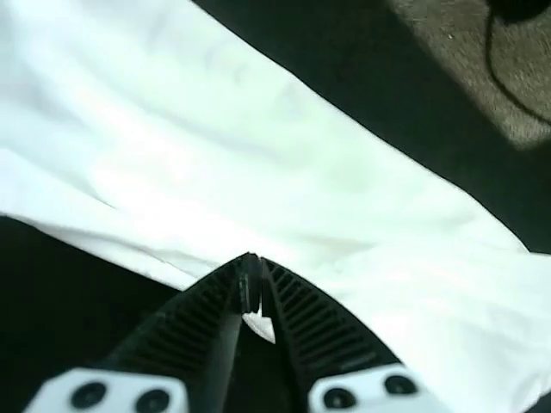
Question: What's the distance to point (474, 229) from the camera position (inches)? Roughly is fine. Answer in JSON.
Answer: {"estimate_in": 8}

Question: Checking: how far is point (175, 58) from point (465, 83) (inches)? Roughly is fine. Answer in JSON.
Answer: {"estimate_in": 5}

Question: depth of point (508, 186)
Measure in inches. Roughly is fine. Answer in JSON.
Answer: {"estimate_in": 8}

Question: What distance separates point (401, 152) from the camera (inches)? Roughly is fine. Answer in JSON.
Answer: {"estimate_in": 7}

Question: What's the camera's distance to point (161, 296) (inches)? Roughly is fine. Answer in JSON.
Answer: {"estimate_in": 7}

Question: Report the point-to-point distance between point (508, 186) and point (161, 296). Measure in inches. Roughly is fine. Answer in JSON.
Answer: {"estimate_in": 7}

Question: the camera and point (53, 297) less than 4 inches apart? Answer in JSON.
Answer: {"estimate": false}

